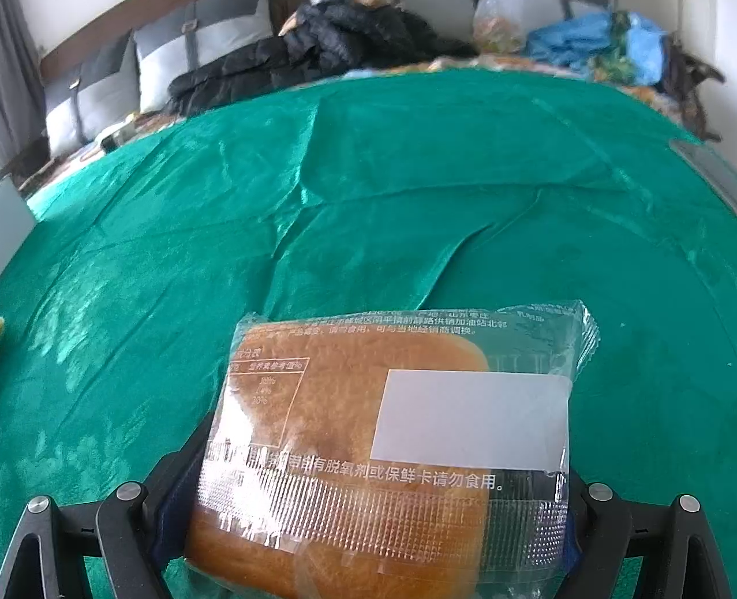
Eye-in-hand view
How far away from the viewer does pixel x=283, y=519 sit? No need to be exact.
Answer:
3 inches
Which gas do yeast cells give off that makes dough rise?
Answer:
Carbon dioxide.
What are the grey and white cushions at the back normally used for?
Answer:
They are normally used for leaning or resting on comfortably.
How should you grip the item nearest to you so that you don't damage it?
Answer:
Gently, without squashing it.
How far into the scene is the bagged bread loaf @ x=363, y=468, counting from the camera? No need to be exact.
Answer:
3 inches
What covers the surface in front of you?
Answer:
A creased green covering.
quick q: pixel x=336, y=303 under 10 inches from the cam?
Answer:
yes
